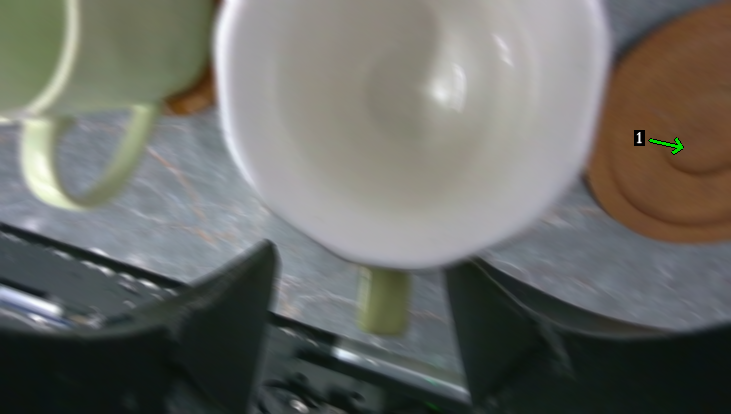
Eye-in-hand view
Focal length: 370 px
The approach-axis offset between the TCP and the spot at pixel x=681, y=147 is 5.1 cm.
